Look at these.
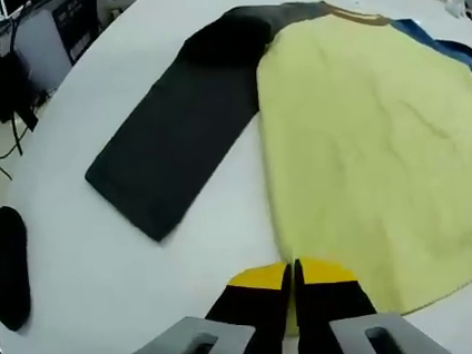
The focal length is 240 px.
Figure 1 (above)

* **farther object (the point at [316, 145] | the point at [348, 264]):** the point at [316, 145]
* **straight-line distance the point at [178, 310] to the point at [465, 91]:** 0.407 m
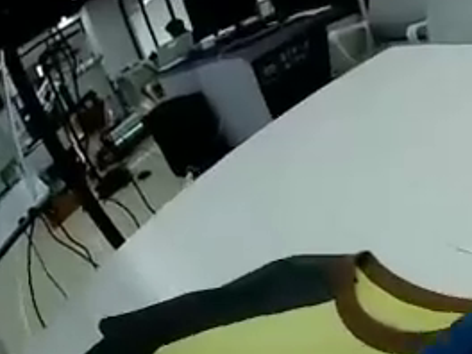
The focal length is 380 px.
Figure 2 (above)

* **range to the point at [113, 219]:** 3.115 m
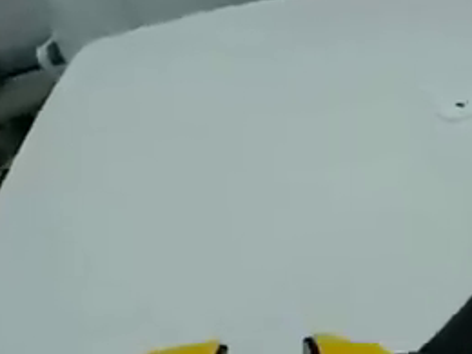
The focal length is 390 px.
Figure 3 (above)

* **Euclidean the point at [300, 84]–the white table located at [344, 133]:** 0.117 m
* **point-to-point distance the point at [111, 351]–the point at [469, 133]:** 0.332 m
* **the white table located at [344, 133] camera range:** 0.333 m
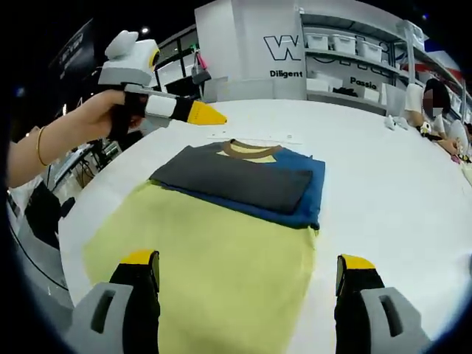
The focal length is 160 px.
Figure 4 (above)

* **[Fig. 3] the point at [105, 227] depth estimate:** 0.285 m
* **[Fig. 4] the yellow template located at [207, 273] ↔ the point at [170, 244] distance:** 0.069 m
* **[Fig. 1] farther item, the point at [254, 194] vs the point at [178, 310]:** the point at [254, 194]
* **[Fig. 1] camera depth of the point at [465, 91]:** 0.195 m
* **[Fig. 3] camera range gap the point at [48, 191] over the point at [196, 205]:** 0.050 m
